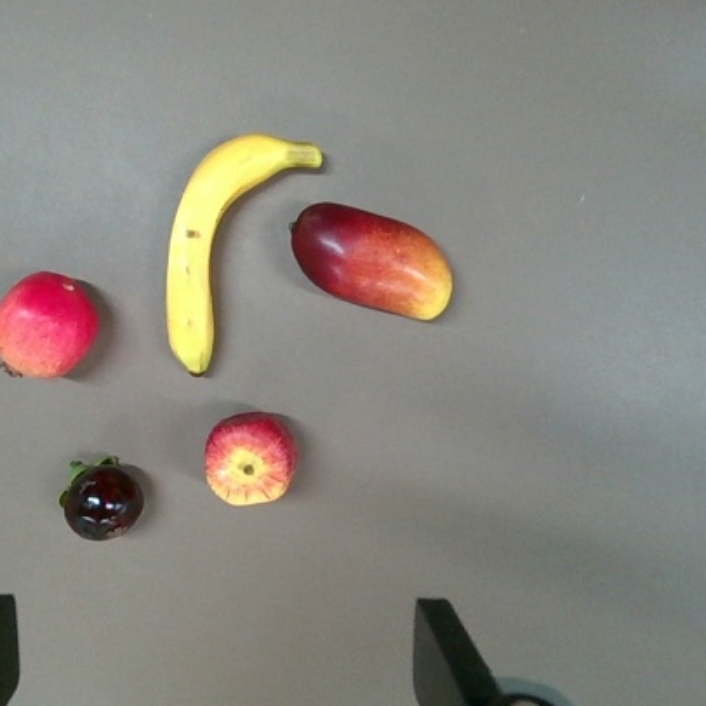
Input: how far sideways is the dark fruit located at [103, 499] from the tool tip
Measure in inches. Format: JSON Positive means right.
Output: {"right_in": -4}
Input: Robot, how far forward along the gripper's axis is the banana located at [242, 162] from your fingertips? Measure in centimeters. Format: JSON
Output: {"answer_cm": 34}
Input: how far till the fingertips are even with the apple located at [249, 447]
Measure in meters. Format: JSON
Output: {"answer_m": 0.32}
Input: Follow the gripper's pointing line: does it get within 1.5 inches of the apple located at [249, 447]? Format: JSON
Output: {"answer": true}
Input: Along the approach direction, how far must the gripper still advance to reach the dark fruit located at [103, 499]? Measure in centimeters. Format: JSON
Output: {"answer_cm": 34}
